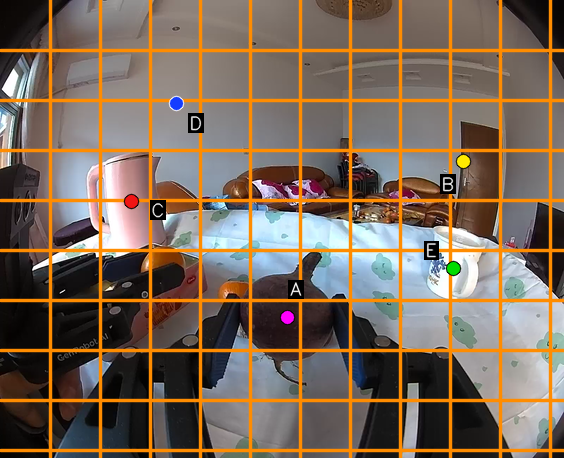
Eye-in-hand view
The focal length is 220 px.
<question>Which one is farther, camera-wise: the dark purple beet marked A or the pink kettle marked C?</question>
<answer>The pink kettle</answer>
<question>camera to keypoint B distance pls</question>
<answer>270.1 centimeters</answer>
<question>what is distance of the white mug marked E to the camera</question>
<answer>24.7 centimeters</answer>
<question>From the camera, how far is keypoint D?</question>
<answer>199.4 centimeters</answer>
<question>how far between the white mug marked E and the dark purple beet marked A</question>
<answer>29.1 centimeters</answer>
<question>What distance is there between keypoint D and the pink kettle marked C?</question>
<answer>250.0 centimeters</answer>
